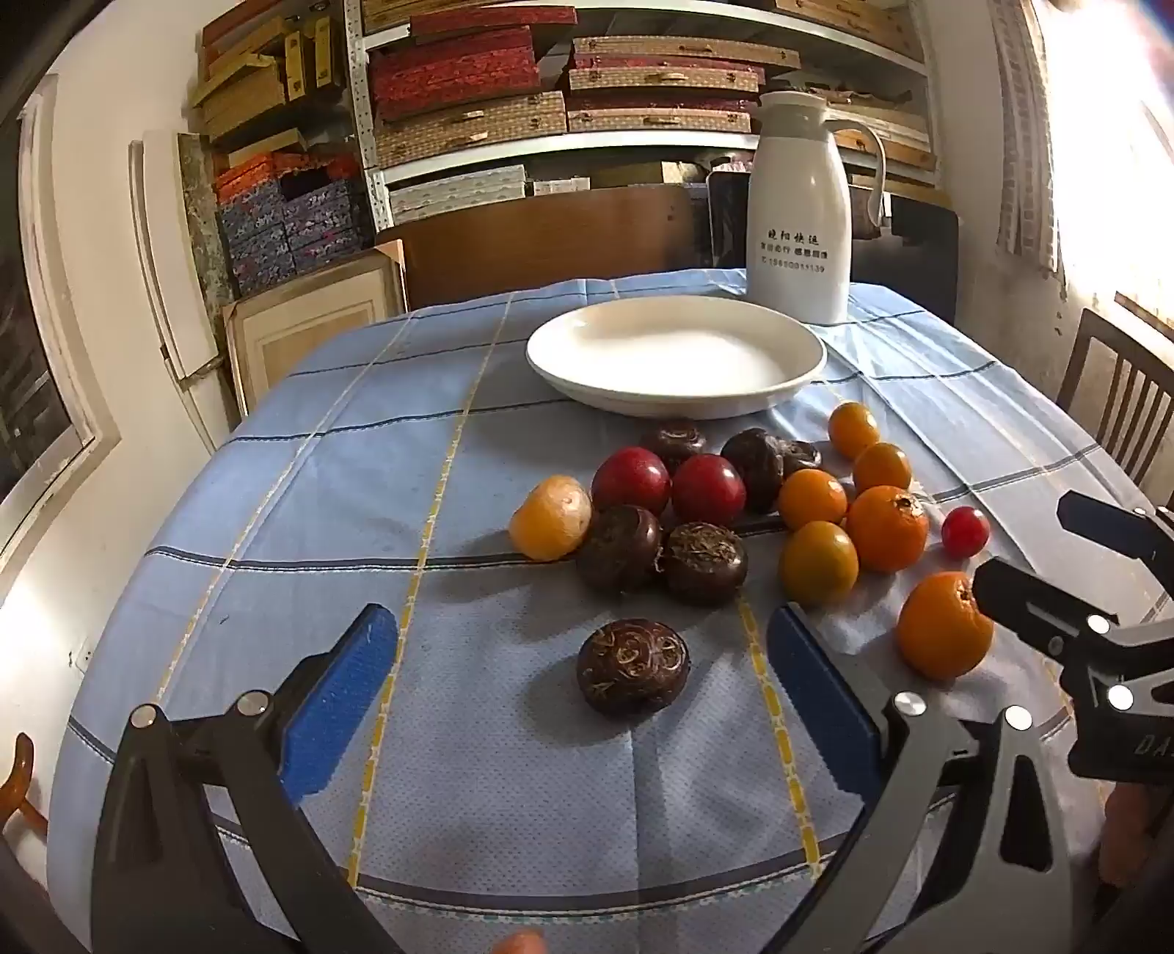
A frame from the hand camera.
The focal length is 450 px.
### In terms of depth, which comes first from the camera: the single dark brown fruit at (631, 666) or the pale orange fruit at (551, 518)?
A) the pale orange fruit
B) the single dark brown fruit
B

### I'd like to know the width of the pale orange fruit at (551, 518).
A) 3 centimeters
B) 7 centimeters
A

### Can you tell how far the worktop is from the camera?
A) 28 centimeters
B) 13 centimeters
A

